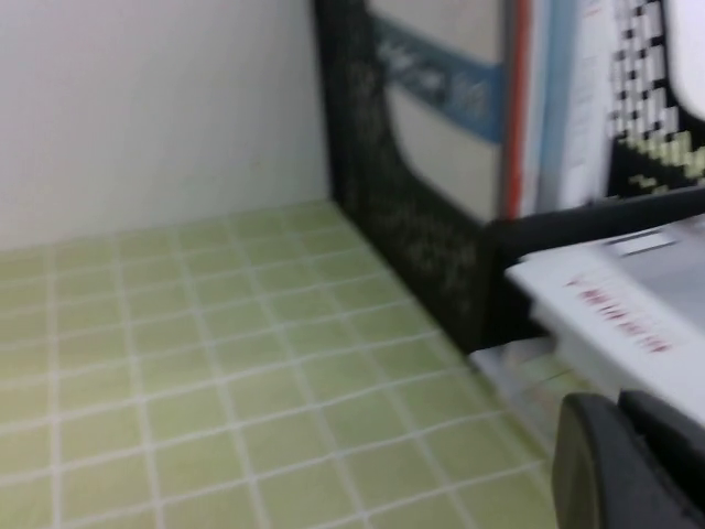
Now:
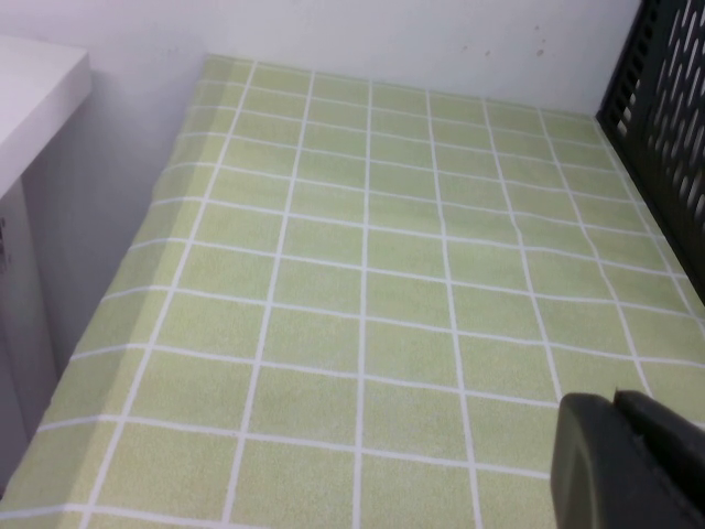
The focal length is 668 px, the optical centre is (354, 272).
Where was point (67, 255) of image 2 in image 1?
out of view
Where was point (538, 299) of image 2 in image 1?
[323, 408]
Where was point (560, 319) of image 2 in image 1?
[342, 422]
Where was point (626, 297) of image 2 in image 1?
[393, 374]
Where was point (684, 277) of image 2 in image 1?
[437, 332]
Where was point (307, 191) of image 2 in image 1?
[70, 386]
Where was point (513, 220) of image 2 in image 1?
[281, 335]
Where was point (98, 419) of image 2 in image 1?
out of view
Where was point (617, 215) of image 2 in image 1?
[369, 292]
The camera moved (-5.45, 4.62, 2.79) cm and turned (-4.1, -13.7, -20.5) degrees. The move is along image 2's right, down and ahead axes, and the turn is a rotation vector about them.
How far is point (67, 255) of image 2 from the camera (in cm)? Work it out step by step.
Same point in image 1: out of view, so can't triangulate
Depth by eye ≈ 73.5 cm
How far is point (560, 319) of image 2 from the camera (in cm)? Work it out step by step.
Same point in image 1: (342, 422)
Lens distortion: small
Corrected for the turn = (342, 422) rotated by (4.1, 13.7, 20.5) degrees = (456, 390)
Parallax in x = 456 − 560 = -104 px
Pixels from centre = 456 − 354 = 102 px
Depth = (focal length × move right − pixels from centre × move ahead) / parallax = (668 × (-5.45) − 102 × 2.79) / (-104) = (-3640.6 − 284.58) / (-104) = -3925.18 / (-104) = 37.7 cm
